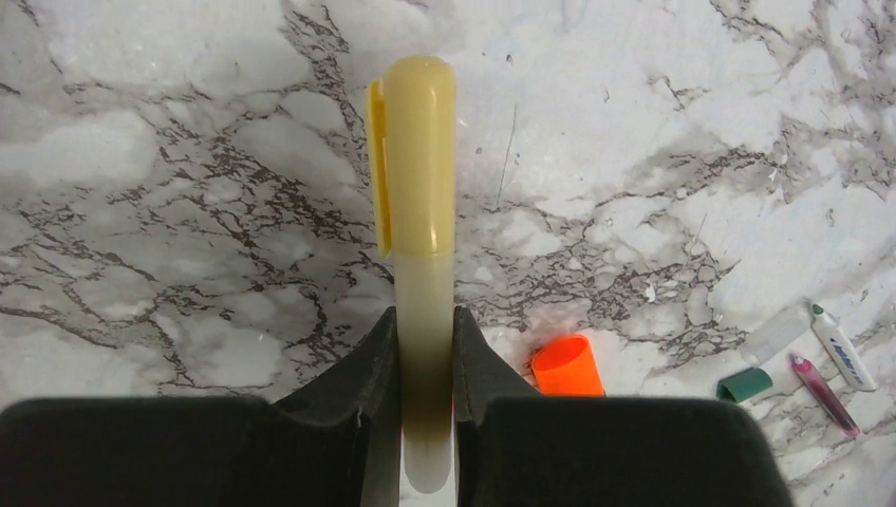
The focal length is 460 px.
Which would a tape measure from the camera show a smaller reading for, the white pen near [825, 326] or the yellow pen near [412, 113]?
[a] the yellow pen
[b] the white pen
[a] the yellow pen
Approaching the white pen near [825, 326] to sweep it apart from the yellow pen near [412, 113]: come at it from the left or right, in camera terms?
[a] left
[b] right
[a] left
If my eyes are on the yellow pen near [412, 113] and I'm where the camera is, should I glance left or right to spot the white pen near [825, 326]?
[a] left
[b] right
[b] right
